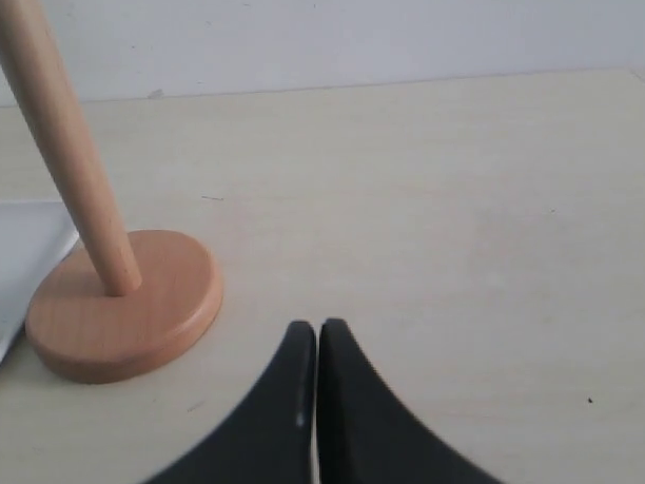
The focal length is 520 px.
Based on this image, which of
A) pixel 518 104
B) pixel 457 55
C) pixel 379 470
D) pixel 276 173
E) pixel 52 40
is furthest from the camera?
pixel 457 55

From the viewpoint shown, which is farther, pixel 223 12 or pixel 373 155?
pixel 223 12

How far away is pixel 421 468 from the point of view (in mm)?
65

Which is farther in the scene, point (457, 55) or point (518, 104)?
point (457, 55)

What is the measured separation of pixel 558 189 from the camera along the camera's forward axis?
1.450ft

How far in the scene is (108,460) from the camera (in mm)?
283

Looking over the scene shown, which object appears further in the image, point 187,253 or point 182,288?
point 187,253

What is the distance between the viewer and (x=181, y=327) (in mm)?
328

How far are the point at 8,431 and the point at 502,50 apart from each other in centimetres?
60.4

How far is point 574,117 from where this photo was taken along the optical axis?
21.25 inches

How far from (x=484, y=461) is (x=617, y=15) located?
0.549 m

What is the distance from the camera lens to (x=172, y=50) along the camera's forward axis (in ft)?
2.043

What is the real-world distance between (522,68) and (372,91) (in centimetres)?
18.4

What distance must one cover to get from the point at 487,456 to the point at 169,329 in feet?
0.636

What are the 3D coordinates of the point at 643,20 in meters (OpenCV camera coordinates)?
(0.367, -0.254, 0.590)

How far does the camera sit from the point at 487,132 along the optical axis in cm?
53.0

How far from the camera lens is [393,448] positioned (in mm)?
70

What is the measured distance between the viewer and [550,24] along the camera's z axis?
1.952 feet

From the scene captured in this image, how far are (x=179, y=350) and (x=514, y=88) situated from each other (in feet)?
1.597

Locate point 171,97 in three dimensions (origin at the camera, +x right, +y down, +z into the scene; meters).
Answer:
(-0.195, -0.186, 0.664)

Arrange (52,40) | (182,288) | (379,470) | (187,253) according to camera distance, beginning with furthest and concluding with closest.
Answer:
(187,253) → (182,288) → (52,40) → (379,470)

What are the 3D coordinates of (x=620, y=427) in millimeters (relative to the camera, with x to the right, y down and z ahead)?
(154, 95, 275)

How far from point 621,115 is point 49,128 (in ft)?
1.730
